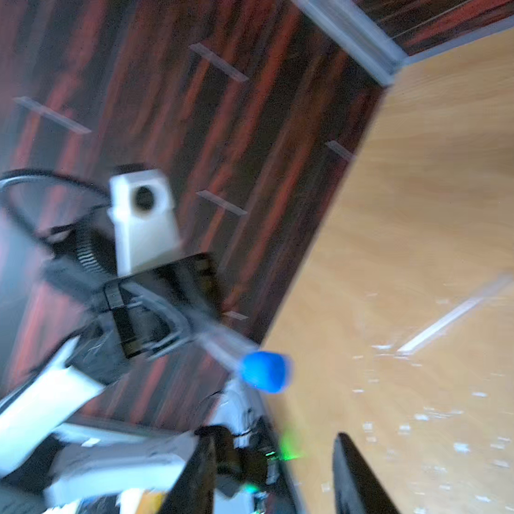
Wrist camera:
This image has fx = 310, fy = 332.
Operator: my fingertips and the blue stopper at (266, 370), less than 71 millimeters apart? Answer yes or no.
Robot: yes
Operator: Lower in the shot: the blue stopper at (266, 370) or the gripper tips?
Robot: the gripper tips
